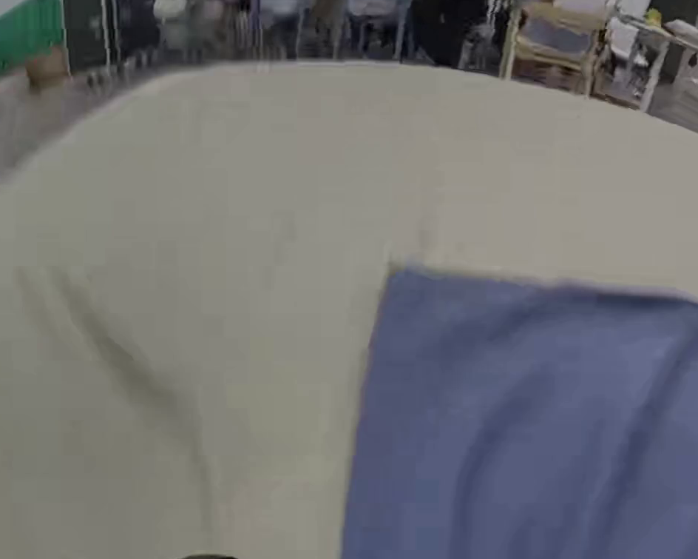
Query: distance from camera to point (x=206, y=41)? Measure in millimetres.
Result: around 3205 mm
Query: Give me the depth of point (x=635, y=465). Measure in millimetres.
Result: around 201 mm
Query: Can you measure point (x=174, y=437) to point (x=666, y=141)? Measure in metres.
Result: around 1.046 m
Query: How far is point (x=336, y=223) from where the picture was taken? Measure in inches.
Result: around 17.3 in
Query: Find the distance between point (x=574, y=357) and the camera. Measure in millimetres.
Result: around 272 mm
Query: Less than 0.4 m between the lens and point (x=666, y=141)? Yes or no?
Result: no
